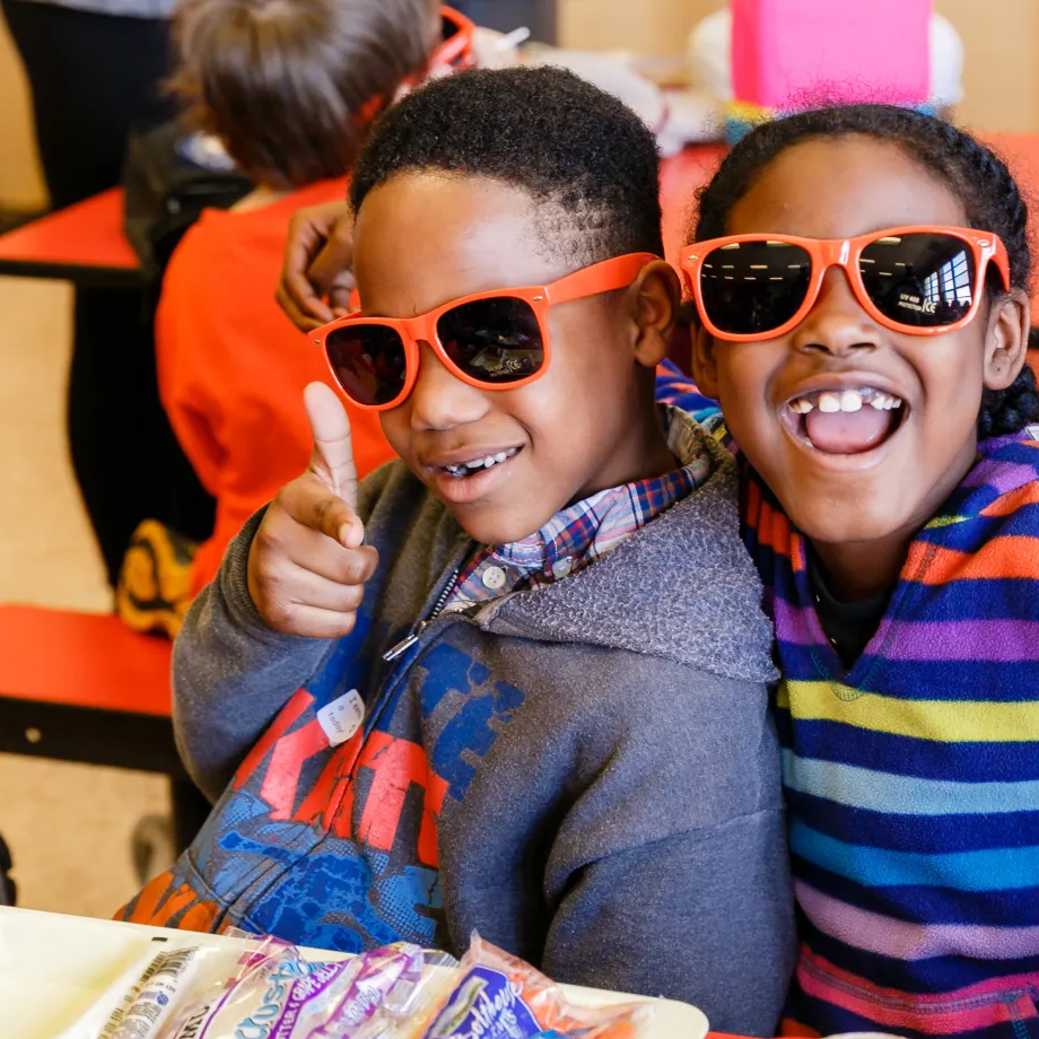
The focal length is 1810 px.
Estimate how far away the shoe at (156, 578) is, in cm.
212.7
